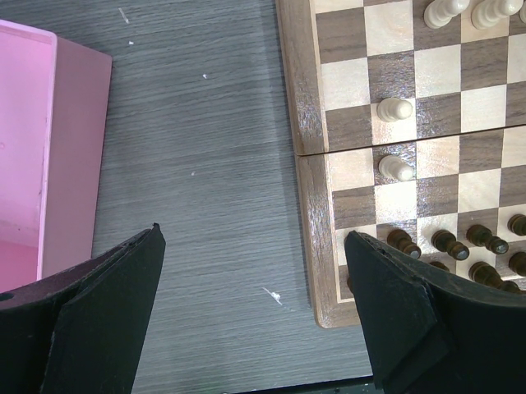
How far must the jaws travel forward to reach the level of the chessboard at column 468, row 182? Report lengths in cm.
=> 7.3
Sideways distance, fingertips to the chessboard at column 468, row 182? Report lengths in cm. Positive means left.
=> -15.1
gripper axis vs the board at column 355, row 53: inside 3 centimeters?
=> no
What's the approach distance from the fingertips to the dark pawn at column 445, row 241? Report lengths in cm.
=> 4.2
Compute the depth of the board at column 355, row 53 in camera coordinates. Report lengths in cm.
=> 20.6
Robot, how far forward along the gripper's pointing direction is the pink tray at column 53, row 78 from your fingertips? Report lengths in cm.
=> 7.1
Does the pink tray at column 53, row 78 appear on the left or right relative to the tool tip?
=> left
